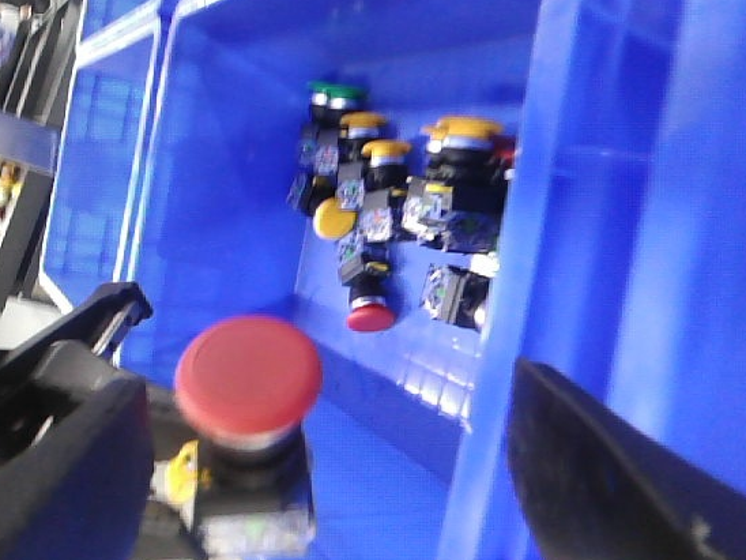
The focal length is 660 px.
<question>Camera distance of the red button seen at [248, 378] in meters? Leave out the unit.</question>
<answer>0.177</answer>
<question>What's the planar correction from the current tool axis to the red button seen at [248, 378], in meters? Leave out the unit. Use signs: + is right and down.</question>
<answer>[-0.020, 0.026]</answer>
